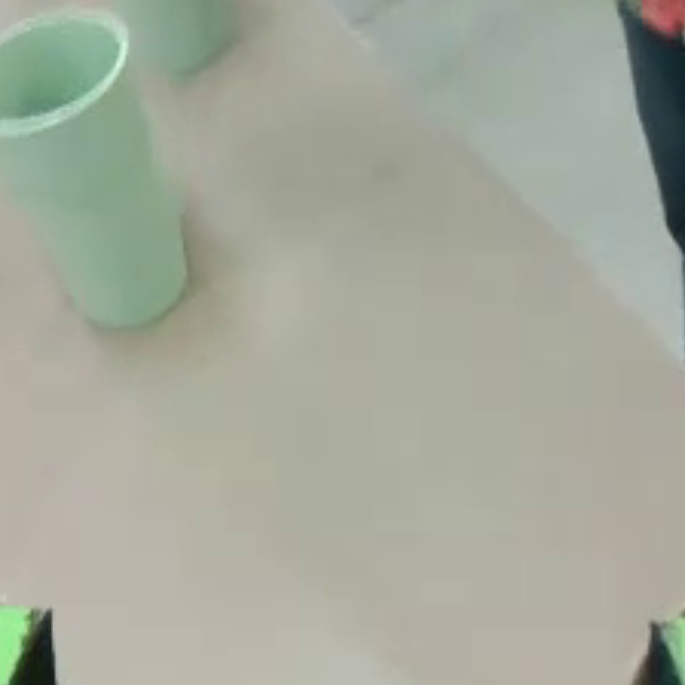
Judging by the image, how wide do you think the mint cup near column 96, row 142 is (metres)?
That'd be about 0.074 m.
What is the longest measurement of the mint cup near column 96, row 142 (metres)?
I'd guess 0.172 m.
